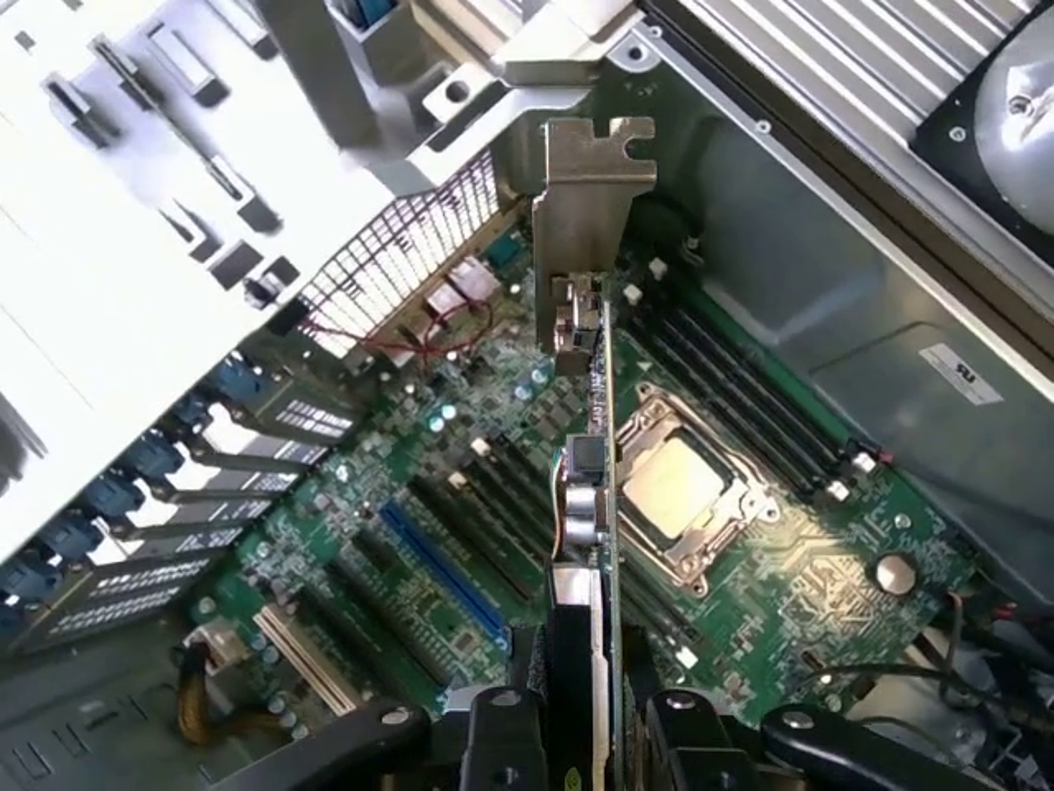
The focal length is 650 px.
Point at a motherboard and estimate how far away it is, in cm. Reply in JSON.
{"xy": [784, 556], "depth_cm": 34.0}
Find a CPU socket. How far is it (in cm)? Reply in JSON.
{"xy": [694, 493], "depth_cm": 34.0}
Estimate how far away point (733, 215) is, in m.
0.273
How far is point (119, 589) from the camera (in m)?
0.273
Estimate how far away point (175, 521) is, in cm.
26.7
